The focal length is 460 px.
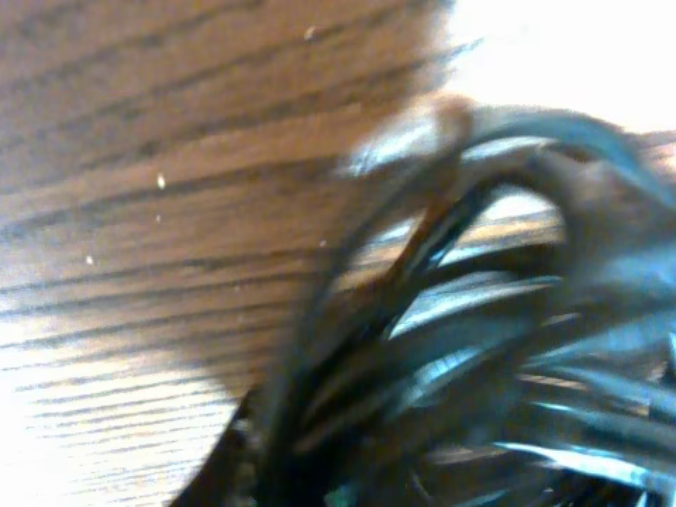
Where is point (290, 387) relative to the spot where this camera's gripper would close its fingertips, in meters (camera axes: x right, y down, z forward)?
(-0.003, -0.010, -0.014)

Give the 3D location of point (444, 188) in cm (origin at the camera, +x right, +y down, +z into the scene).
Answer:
(1.4, -0.9, 6.3)

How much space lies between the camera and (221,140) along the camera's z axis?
62 mm

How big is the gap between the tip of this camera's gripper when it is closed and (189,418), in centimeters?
2.7

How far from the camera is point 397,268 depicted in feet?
0.23

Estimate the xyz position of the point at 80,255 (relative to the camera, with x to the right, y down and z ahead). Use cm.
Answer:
(-4.1, 0.0, 7.1)

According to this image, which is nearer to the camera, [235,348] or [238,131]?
[238,131]

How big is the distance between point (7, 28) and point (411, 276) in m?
0.06

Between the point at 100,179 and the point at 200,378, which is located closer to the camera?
the point at 100,179

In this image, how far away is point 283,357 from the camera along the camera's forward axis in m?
0.08

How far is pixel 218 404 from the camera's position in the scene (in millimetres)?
94

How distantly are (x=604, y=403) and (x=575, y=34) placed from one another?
0.186 feet

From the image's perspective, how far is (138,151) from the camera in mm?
62

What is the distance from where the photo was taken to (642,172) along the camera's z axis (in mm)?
63

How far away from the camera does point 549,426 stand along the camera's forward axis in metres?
0.08

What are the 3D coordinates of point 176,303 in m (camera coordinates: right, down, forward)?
(-0.028, 0.009, 0.078)

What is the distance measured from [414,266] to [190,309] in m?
0.04

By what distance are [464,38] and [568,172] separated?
2.3 cm

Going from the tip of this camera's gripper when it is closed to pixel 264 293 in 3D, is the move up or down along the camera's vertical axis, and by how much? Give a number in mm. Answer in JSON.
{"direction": "up", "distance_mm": 27}

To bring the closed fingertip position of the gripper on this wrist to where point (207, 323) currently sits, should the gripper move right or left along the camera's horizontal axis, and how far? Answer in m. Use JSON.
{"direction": "left", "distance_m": 0.018}

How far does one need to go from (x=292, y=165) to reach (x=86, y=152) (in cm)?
2.8

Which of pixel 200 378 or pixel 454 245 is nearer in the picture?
pixel 454 245

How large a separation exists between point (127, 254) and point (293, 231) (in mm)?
27

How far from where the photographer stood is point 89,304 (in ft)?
0.25

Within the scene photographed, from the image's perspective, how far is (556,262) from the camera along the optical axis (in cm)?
7.0
